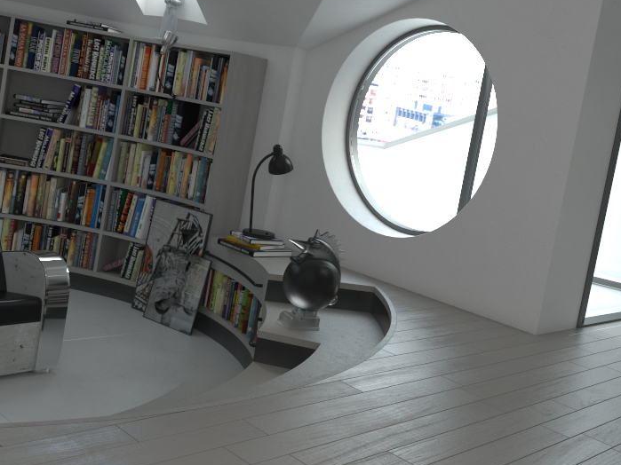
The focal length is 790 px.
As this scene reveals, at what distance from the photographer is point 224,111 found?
5.74m

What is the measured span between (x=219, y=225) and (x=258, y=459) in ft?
12.1

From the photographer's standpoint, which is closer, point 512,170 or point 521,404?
point 521,404

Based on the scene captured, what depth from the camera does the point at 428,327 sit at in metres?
4.26

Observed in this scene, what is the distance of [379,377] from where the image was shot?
330cm

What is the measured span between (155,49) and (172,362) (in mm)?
2477

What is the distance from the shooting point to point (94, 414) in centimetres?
419

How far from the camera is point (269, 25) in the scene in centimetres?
565

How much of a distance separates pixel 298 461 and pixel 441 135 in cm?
2314

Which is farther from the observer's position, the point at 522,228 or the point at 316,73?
the point at 316,73

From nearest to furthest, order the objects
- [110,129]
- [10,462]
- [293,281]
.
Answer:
1. [10,462]
2. [293,281]
3. [110,129]

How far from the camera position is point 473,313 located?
478cm

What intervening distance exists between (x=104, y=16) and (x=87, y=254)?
1.93 metres

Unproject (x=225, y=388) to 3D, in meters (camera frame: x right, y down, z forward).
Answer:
(-0.41, 0.74, 3.88)

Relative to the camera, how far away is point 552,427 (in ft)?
10.0

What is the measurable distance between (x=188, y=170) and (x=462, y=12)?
2413 mm

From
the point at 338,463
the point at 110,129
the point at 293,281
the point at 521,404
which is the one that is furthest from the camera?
the point at 110,129

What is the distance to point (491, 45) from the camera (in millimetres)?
4710

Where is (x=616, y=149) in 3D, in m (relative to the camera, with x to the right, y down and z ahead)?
(1.88, -0.51, 4.72)

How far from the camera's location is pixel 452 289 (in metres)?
4.90

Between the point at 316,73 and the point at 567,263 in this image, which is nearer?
the point at 567,263

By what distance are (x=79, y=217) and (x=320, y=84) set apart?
7.30 feet

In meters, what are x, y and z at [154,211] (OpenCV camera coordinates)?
(-1.19, -0.16, 6.11)
